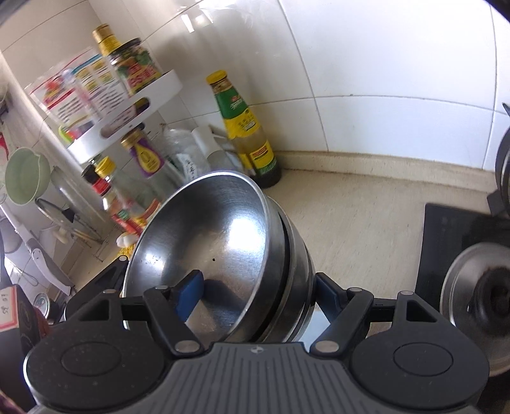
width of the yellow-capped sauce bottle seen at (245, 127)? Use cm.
7
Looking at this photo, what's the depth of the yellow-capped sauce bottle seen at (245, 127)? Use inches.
16
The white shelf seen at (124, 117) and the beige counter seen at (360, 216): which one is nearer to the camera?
white shelf
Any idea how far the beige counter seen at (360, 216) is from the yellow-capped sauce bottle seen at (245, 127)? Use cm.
26
